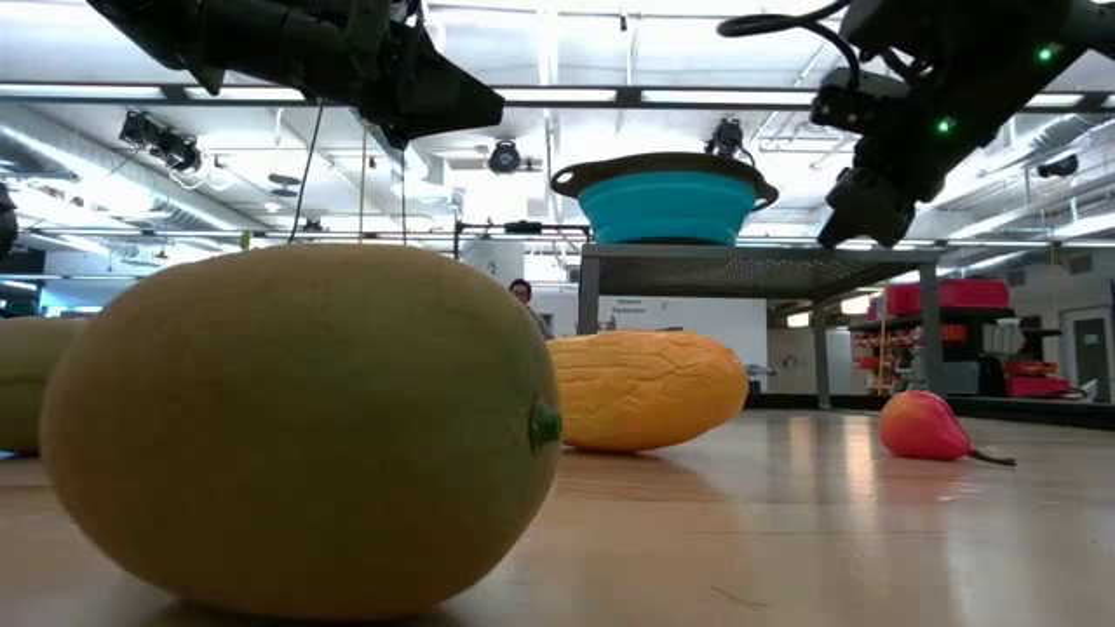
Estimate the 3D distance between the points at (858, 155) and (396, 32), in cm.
36.3
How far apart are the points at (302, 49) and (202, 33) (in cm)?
6.5
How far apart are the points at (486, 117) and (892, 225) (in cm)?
30.1
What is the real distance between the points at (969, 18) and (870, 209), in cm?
11.6
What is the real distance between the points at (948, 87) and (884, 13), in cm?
7.6
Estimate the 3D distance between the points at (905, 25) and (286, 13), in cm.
39.7
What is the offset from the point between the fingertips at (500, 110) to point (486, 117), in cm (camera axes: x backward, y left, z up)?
-1.1, 1.2, -0.2
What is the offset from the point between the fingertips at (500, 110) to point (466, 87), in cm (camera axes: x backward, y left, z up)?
2.9, 2.2, 0.6
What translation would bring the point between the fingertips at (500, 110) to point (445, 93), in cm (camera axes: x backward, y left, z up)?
3.3, 3.6, 0.0
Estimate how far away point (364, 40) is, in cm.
33.3
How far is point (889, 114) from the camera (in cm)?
39.5
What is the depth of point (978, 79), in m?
0.353
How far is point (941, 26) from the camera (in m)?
0.332
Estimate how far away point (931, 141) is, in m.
0.386
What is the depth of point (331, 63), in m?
0.394
